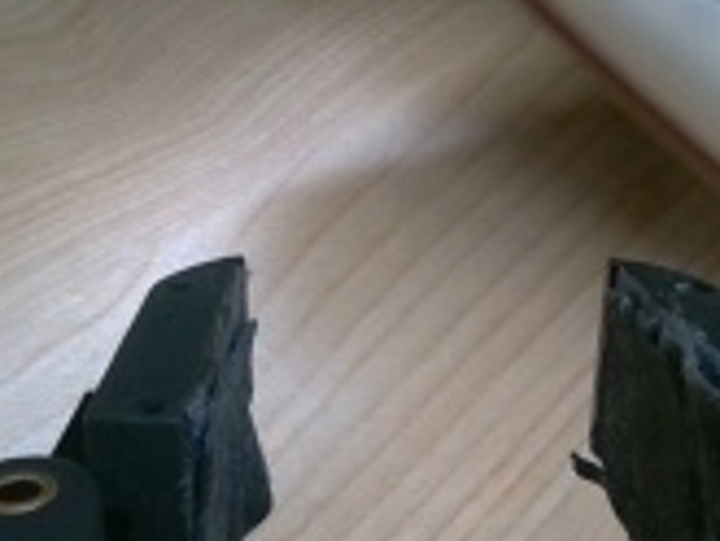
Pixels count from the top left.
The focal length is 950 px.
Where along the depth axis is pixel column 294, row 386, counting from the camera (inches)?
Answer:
Close to 6.3 inches.
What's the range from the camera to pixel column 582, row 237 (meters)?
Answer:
I'd estimate 0.197 meters.
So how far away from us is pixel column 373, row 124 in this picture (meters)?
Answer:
Looks like 0.193 meters.
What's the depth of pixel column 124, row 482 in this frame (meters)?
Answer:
Pixel column 124, row 482 sits about 0.074 meters away.
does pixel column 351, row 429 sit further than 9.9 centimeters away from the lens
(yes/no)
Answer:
Yes
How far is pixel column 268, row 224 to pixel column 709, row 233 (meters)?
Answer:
Straight line: 0.100 meters.
